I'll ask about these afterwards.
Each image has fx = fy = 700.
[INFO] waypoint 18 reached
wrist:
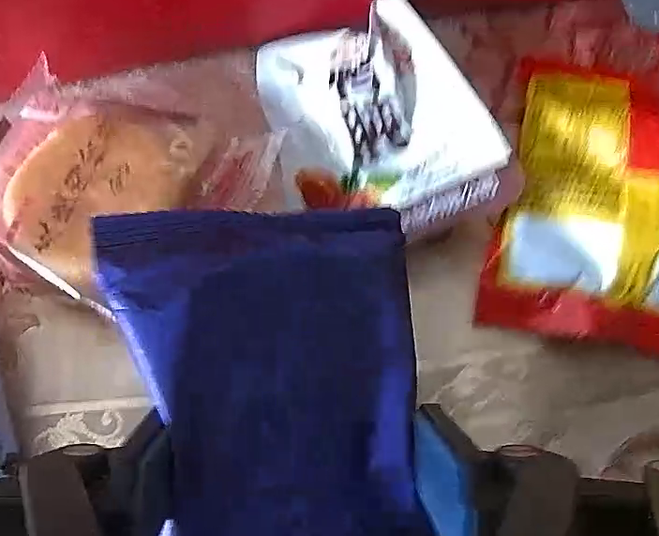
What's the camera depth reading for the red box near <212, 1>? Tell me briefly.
Roughly 0.208 m.
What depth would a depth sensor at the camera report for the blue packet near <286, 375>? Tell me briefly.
Approximately 0.133 m.
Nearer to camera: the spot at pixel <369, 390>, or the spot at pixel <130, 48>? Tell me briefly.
The spot at pixel <369, 390> is closer.
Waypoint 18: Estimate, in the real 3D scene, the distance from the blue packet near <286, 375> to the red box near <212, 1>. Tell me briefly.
Around 0.132 m, point to point.
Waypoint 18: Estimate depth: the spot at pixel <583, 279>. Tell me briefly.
0.178 m or so.
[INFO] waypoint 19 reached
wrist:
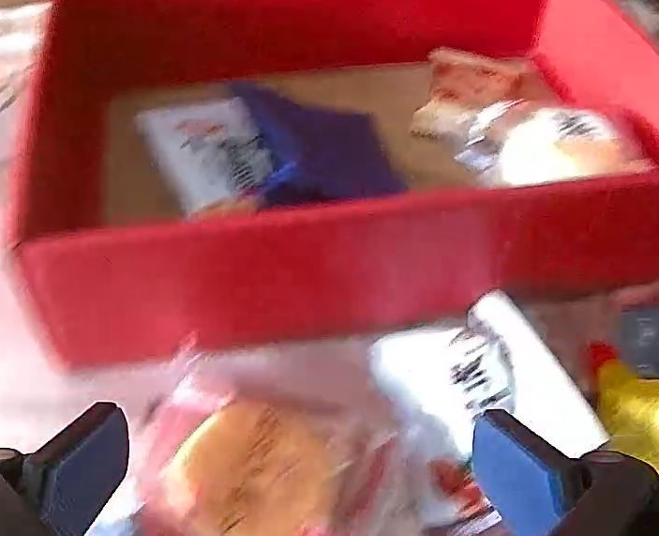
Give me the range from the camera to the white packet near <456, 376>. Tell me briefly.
About 0.244 m from the camera.
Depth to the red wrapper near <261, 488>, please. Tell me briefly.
Depth: 0.204 m.
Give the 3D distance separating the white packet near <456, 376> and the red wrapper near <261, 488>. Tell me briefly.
Somewhere around 0.082 m.
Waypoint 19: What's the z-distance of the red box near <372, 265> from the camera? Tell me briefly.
The red box near <372, 265> sits about 0.238 m away.
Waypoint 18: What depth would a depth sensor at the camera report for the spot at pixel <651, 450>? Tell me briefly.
The depth is 0.171 m.
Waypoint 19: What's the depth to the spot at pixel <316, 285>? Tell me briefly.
Its depth is about 0.240 m.
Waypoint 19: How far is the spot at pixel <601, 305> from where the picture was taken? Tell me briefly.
It's about 0.287 m away.
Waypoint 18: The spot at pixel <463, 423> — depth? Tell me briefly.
I'd say 0.176 m.
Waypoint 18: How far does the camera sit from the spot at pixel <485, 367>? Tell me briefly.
Maybe 0.183 m.
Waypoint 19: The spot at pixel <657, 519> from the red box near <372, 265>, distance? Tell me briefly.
Somewhere around 0.159 m.
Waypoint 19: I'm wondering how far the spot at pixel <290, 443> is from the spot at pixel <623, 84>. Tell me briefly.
Looks like 0.247 m.
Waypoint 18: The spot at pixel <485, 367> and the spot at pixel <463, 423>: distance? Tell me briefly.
approx 0.017 m
